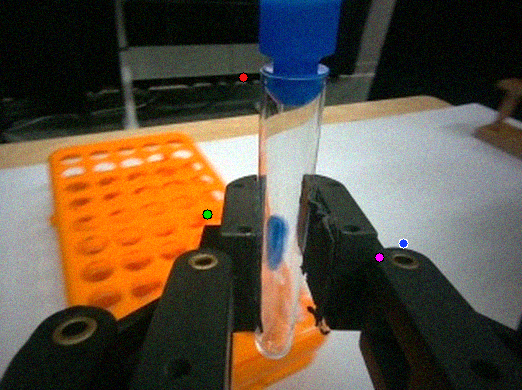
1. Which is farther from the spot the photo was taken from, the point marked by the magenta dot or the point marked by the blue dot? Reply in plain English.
The point marked by the blue dot, by depth.
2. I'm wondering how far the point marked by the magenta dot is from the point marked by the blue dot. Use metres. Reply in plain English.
Somewhere around 0.275 meters.
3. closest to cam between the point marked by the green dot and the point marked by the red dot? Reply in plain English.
I'd say the point marked by the green dot.
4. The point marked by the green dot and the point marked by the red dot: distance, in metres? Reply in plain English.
I get 2.217 meters.
